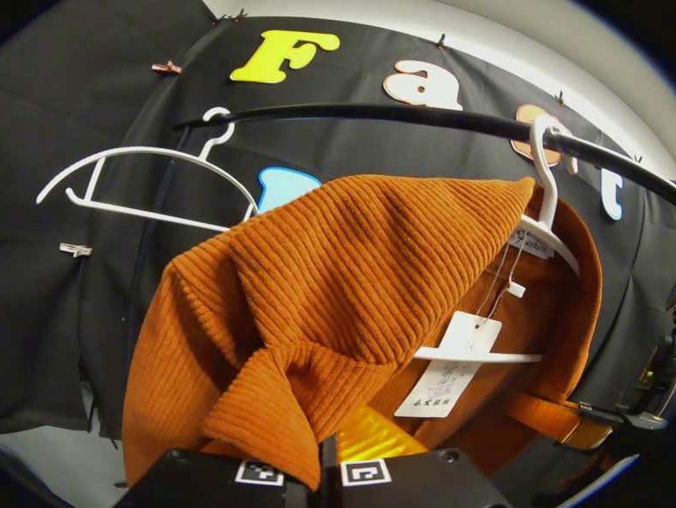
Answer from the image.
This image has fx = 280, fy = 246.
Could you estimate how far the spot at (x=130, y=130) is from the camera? 61.3 cm
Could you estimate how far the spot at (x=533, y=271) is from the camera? 14.9 cm
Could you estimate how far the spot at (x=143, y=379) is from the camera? 8.7 cm
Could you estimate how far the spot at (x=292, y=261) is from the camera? 9.3 cm
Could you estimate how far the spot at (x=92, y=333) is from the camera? 58.3 cm
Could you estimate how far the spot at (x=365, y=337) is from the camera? 8.7 cm
